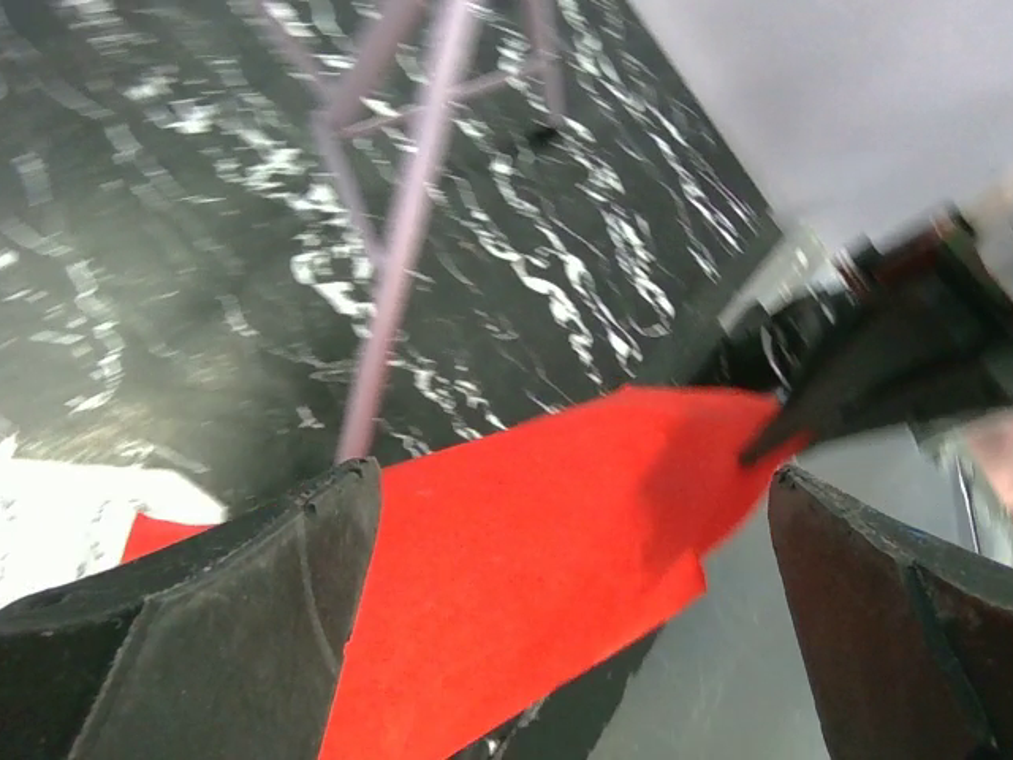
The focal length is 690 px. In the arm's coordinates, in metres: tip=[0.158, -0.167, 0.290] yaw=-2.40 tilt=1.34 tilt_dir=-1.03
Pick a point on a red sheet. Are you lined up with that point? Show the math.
Red sheet: at (553, 523)
Going straight down, the gripper lands at: (234, 581)
Error right in the image ~ 0.072 m
Error up in the image ~ 0.012 m
Image right, in the arm's axes = (cos(yaw), sin(yaw)) = (cos(-2.40), sin(-2.40)) = (-0.737, -0.675)
Image up, in the arm's axes = (-sin(yaw), cos(yaw)) = (0.675, -0.737)
Move = error right * image right + error up * image up = 0.072 * (-0.737, -0.675) + 0.012 * (0.675, -0.737) = (-0.045, -0.057) m
New position = tip + move = (0.158, -0.167) + (-0.045, -0.057) = (0.113, -0.224) m
Length of the move = sqrt((-0.045)**2 + (-0.057)**2) = 0.073 m
Lined up (within 0.02 m)? 0.073 >= 0.02, so no
